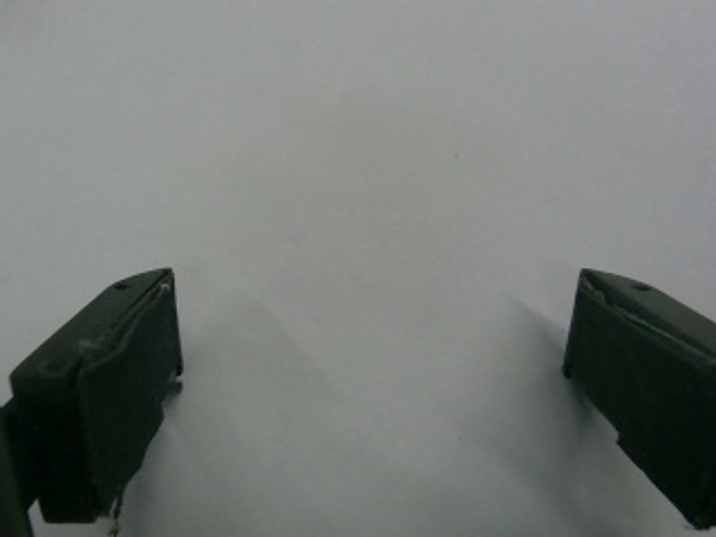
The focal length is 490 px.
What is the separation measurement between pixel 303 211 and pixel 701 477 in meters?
0.093

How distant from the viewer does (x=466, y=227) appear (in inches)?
4.86

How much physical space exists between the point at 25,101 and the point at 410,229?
11.8 cm

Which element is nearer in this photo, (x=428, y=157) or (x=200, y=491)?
(x=200, y=491)

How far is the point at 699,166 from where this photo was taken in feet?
0.449

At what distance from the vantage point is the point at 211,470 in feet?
0.309

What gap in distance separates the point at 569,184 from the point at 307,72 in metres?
0.082

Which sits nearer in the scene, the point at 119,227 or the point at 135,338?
the point at 135,338

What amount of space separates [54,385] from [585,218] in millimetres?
121

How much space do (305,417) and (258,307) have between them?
27mm

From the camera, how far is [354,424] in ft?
0.328

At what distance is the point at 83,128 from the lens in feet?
0.436

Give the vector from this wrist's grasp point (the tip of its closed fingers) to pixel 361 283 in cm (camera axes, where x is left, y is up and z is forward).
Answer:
(0.2, 0.3, 0.2)

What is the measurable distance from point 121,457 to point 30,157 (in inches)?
4.00

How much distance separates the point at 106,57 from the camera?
5.79 inches

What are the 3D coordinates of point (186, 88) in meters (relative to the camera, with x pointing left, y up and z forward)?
(0.051, 0.054, 0.142)

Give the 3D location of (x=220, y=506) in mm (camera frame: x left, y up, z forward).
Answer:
(26, -46, 91)

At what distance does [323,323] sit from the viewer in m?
0.110

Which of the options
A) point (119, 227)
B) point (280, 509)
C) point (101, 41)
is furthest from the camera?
point (101, 41)

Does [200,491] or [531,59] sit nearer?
[200,491]

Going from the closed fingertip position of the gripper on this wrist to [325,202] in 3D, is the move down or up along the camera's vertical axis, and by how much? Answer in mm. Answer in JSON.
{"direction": "up", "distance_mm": 23}

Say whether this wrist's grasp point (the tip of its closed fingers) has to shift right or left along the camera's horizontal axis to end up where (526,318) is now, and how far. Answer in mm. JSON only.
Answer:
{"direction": "right", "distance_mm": 36}

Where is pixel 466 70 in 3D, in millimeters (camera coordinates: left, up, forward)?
(-33, 61, 151)

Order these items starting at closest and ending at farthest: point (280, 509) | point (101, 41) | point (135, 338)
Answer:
point (135, 338) < point (280, 509) < point (101, 41)

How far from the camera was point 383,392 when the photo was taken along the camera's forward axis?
4.06 inches

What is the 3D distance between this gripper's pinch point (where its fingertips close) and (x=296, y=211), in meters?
0.030

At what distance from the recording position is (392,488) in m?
0.095
